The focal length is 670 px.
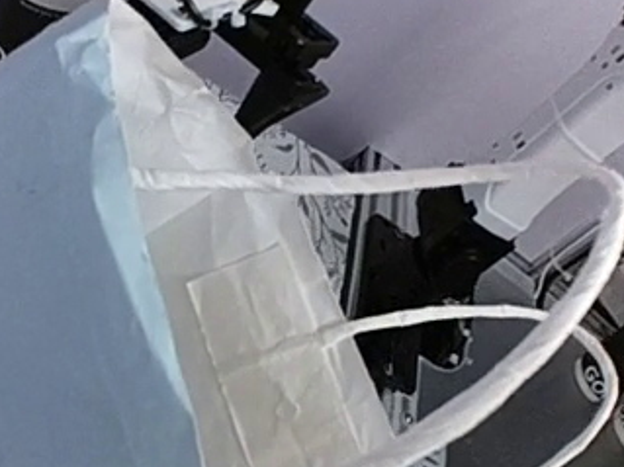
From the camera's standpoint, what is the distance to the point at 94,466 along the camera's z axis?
0.120 metres

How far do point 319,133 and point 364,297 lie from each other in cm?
25.3

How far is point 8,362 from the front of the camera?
0.138 metres

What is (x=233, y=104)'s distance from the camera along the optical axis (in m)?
0.682

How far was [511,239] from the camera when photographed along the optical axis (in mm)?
526

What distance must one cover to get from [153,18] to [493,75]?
1.635 ft

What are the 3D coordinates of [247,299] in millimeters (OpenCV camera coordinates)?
(-24, 25, 249)

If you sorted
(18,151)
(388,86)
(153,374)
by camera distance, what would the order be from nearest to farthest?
(153,374) < (18,151) < (388,86)

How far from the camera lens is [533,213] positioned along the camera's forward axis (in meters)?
0.511

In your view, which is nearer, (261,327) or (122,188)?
(122,188)

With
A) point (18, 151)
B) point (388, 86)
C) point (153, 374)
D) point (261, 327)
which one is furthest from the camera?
point (388, 86)

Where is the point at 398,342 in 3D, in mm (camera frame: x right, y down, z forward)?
(80, 100, 608)

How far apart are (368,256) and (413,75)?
0.219 metres

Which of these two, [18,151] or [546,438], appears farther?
[546,438]

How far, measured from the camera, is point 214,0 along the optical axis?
1.071ft

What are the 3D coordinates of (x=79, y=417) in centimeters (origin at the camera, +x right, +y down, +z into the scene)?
(-4.7, 3.7, 12.5)

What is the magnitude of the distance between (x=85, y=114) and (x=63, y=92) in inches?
0.47

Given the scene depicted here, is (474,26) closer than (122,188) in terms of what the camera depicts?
No

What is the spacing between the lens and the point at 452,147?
2.578 feet

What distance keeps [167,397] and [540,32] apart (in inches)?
26.26

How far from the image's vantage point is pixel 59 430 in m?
0.126

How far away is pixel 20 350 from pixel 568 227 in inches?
31.35

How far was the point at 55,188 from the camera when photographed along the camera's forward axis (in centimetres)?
14.2
